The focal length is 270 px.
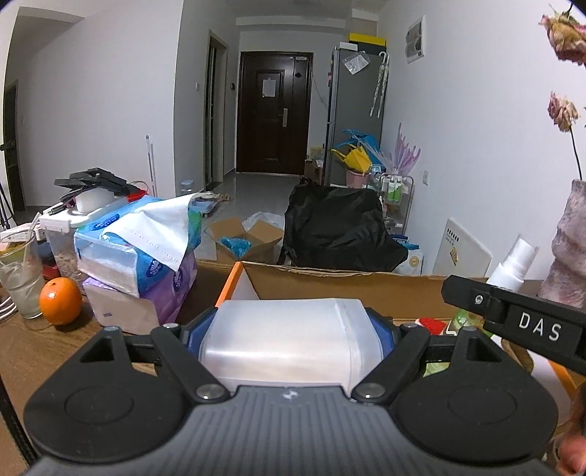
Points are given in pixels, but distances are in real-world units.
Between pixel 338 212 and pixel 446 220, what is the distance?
584 millimetres

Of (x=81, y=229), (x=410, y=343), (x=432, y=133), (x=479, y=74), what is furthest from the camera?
(x=432, y=133)

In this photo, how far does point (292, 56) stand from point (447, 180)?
141.55 inches

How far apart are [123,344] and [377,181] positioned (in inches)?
73.40

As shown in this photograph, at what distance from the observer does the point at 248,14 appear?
302.8 cm

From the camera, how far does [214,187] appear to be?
3.518m

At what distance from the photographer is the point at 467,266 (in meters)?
1.015

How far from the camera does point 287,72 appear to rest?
3.714m

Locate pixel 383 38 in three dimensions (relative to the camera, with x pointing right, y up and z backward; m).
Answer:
(1.001, 2.249, -2.245)

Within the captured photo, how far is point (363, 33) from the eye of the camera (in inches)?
99.42

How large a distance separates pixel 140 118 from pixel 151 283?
2539 millimetres

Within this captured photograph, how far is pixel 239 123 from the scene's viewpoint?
4.100 meters

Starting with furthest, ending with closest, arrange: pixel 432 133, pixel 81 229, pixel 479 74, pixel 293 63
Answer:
pixel 293 63 → pixel 432 133 → pixel 479 74 → pixel 81 229

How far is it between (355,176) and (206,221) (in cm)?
143.4

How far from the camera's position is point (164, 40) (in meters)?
1.759

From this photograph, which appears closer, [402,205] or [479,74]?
[479,74]

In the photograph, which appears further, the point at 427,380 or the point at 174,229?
the point at 174,229

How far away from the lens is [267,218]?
2.225 m

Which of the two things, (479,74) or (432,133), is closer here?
(479,74)

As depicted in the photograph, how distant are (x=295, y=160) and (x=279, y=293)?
4291 millimetres

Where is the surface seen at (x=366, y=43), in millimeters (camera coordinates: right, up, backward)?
(771, 2077, -2188)

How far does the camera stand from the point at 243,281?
283 millimetres

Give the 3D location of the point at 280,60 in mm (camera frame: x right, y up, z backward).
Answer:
(-184, 2895, -3627)
